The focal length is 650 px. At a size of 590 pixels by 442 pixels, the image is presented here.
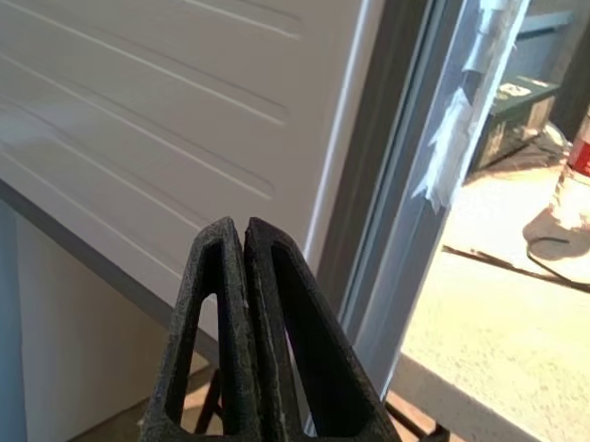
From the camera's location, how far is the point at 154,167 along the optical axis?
50.1 cm

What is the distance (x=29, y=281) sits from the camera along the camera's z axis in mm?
991

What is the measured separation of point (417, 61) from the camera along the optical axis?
0.356m

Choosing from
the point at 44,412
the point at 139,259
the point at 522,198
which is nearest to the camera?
the point at 139,259

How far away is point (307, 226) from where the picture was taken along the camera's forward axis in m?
0.424

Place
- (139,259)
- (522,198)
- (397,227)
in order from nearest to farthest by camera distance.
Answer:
(397,227) < (139,259) < (522,198)

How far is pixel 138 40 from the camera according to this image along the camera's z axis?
1.553 feet

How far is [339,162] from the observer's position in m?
0.401

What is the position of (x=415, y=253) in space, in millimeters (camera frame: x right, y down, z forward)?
(75, 22, 439)

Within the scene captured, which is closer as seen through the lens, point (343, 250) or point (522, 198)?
point (343, 250)

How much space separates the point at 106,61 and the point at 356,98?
0.742ft

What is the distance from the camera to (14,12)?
0.566 metres

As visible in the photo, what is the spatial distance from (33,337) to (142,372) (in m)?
0.344

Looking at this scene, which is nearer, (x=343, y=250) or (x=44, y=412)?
(x=343, y=250)

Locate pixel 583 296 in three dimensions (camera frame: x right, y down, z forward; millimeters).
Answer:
(266, 73, 657)

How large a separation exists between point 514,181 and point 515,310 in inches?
11.77

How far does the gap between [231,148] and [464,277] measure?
0.996 feet

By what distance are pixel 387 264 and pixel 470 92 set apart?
0.366ft

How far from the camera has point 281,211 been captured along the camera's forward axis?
43.0cm

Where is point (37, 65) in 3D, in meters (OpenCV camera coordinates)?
(-0.233, -0.141, 0.565)

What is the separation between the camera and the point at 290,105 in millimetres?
404

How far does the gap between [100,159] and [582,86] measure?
202.7 cm

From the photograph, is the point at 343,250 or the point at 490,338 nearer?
the point at 343,250
